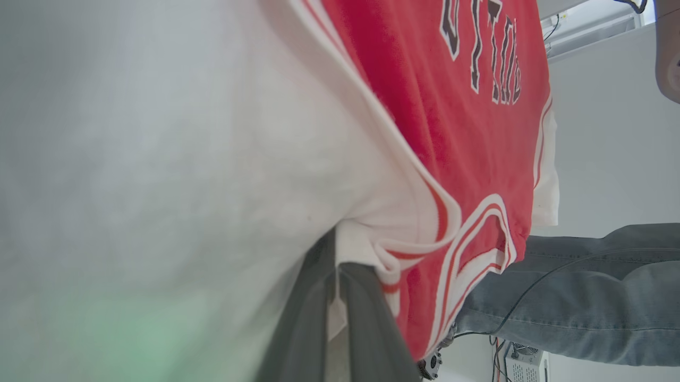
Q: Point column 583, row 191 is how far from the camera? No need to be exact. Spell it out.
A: Forty-five inches.
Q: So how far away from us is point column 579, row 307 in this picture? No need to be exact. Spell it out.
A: Twenty-two inches.
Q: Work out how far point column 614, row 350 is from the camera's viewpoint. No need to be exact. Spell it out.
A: Twenty inches.
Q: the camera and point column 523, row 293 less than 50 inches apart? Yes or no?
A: Yes.
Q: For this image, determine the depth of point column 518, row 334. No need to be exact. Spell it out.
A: Twenty-four inches.
